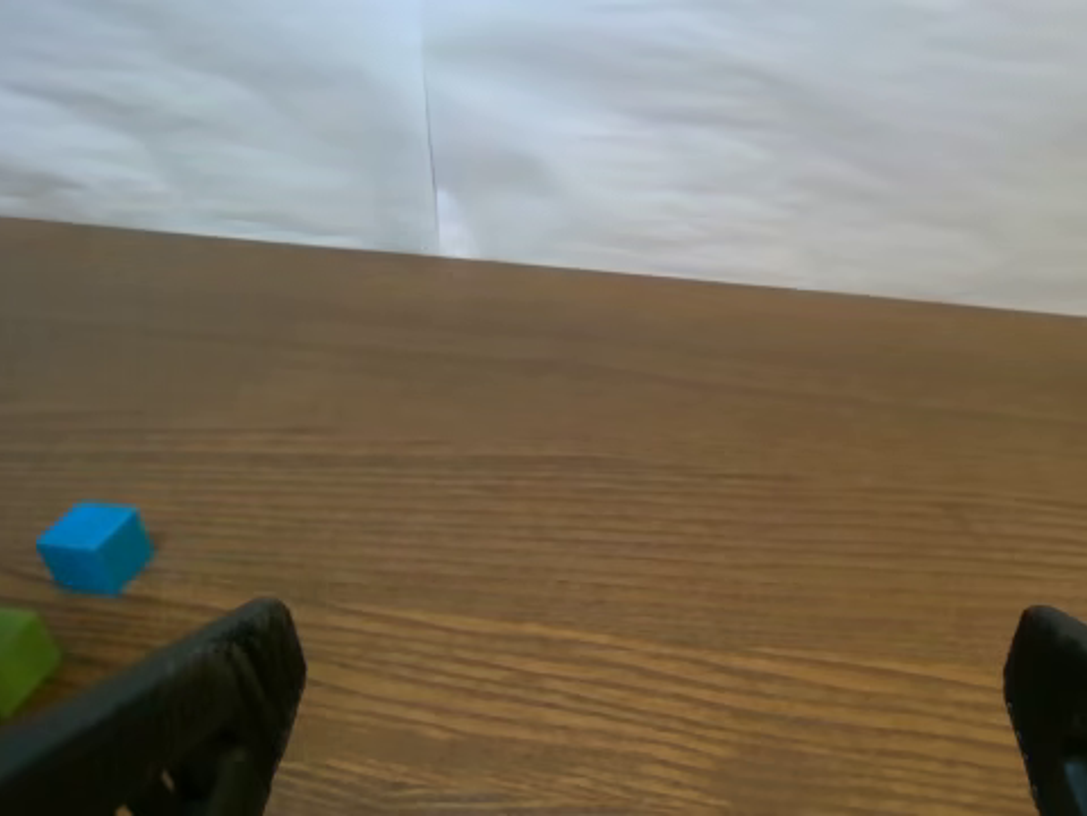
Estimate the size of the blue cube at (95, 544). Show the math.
Real size ≈ 3.7 cm
Edges: (95, 504), (95, 592)
Size in the image = 592 − 504 = 88 px
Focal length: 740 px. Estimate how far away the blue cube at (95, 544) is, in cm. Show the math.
Distance from the camera = focal length × real size ÷ size in the image = 740 × 3.7 ÷ 88 = 31.1 cm
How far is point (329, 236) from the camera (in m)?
0.644
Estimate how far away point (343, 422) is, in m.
0.427
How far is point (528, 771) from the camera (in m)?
0.259
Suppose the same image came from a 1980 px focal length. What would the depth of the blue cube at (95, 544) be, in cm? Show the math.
Distance from the camera = focal length × real size ÷ size in the image = 1980 × 3.7 ÷ 88 = 83.2 cm
